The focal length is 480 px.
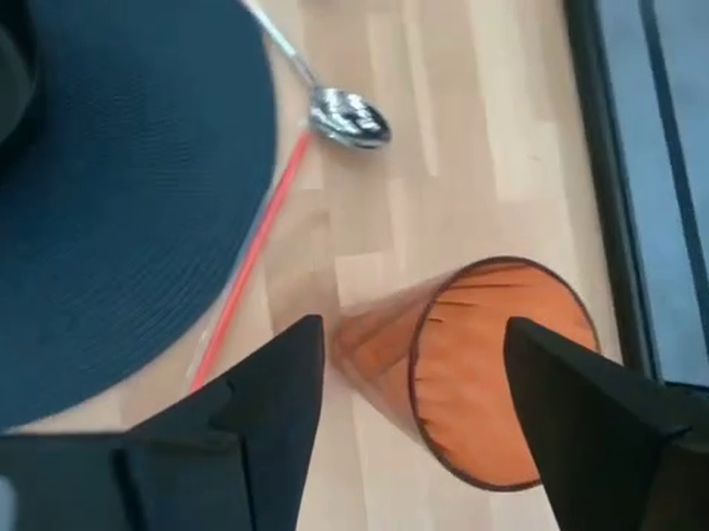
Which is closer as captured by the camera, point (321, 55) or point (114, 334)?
point (114, 334)

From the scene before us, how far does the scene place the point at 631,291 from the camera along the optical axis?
1.340ft

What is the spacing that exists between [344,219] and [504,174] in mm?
145

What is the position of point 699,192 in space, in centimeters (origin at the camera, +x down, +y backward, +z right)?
(-24.8, -157.0, 117.2)

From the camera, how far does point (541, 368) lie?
0.08 m

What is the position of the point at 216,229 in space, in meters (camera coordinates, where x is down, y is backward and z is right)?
(-0.023, -0.309, -0.089)

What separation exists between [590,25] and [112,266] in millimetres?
437

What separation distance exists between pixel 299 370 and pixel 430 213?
29.2 centimetres

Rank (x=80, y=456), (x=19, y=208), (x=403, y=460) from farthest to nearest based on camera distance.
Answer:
(x=403, y=460) > (x=19, y=208) > (x=80, y=456)

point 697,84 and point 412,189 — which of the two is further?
point 697,84

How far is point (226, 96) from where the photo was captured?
31.8cm

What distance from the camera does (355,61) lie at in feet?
1.16

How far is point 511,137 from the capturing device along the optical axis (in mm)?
393

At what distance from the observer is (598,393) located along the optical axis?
0.07 metres

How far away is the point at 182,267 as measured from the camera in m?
0.30

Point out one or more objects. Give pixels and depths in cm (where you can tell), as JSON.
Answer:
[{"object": "red straw", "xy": [250, 250], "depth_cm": 31.4}, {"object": "orange ribbed tumbler", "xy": [486, 362]}]

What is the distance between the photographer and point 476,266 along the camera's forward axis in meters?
0.20

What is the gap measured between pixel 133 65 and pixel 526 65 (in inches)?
12.23
